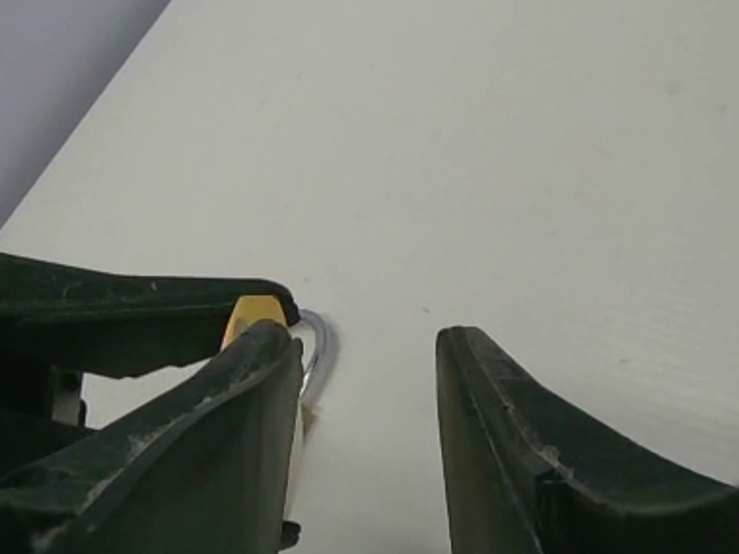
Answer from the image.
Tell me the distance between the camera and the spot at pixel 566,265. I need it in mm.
361 mm

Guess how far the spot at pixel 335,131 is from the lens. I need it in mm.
521 mm

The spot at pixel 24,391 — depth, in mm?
213 mm

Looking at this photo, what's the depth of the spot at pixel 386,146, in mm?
482 mm

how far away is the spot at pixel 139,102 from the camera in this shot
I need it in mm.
715 mm

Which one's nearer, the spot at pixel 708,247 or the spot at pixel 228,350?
the spot at pixel 228,350

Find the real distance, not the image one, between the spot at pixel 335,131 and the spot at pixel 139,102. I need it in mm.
282 mm

